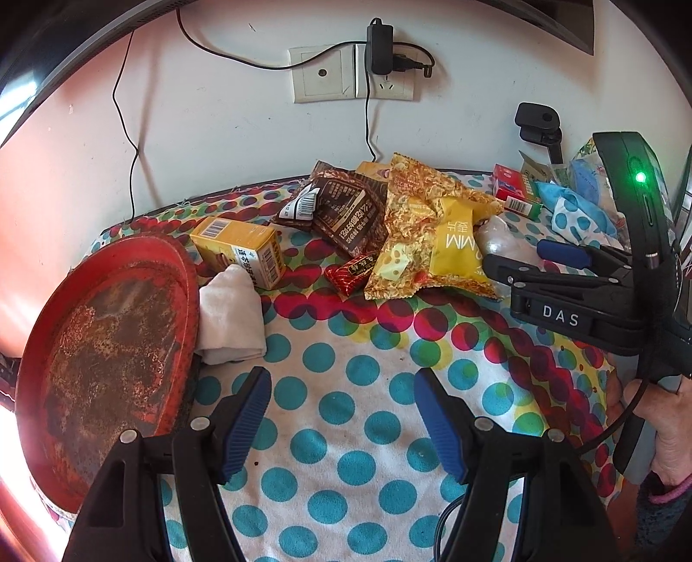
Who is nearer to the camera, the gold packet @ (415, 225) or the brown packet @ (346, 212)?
The gold packet is in front.
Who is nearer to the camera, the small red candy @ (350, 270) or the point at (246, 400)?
The point at (246, 400) is in front.
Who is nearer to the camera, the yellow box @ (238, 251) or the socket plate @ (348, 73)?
The yellow box is in front.
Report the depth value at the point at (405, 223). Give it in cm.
Estimated at 19.3 cm.
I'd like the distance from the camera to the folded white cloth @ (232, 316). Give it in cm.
It's about 17.8 cm away.
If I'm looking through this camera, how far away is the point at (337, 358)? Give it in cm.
Its depth is about 19.6 cm.
